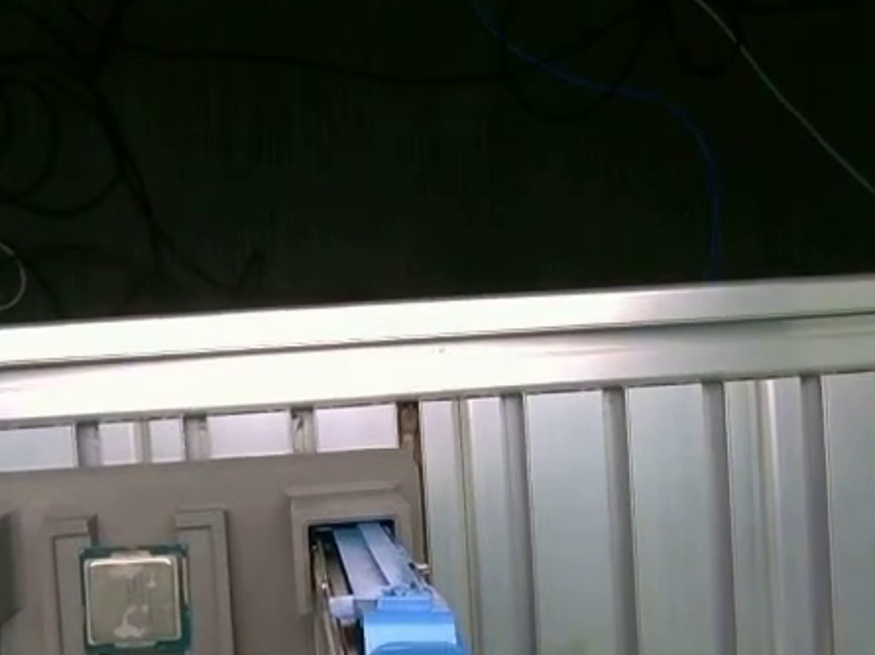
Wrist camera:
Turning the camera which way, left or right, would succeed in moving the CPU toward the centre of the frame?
left
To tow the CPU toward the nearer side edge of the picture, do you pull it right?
no
